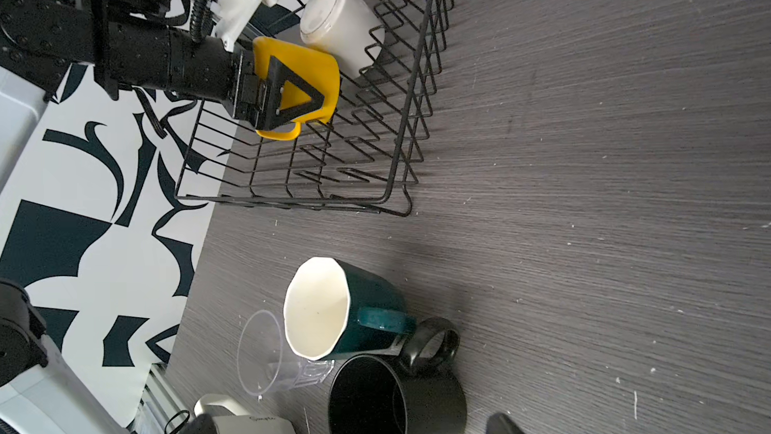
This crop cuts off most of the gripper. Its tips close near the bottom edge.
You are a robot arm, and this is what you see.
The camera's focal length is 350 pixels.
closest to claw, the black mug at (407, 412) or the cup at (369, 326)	the black mug
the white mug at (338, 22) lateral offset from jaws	left by 1.0 inches
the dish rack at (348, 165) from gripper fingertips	16.5 inches
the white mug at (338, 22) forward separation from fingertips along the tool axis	15.6 inches
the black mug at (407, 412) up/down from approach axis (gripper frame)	down by 5.0 inches
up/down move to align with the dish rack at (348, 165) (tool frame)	down by 2.1 inches
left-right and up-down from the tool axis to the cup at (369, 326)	right by 0.4 inches, down by 4.5 inches
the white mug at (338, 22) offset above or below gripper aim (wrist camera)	up by 4.3 inches
